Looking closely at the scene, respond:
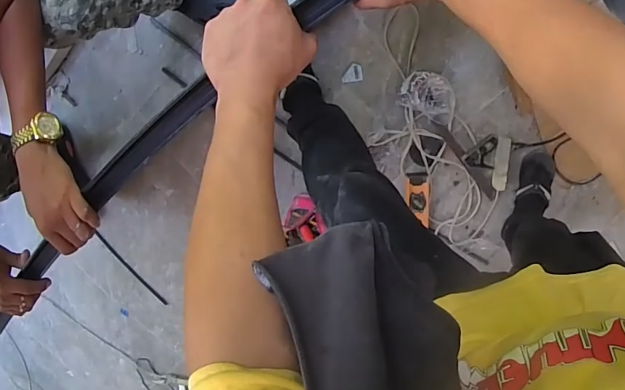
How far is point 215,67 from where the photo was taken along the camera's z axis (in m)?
0.393

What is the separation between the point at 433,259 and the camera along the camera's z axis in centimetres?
57.6

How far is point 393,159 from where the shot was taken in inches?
43.11

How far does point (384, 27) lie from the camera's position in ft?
3.207

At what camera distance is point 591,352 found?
26.4 centimetres

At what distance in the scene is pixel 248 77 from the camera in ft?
1.216

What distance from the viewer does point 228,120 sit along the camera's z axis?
1.201 feet

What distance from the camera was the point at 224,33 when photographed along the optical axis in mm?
378

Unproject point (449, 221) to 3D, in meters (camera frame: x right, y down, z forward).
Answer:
(0.362, 0.073, 1.150)

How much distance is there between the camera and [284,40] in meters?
0.378

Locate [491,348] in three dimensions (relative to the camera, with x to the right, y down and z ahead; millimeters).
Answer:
(148, 143, 364)
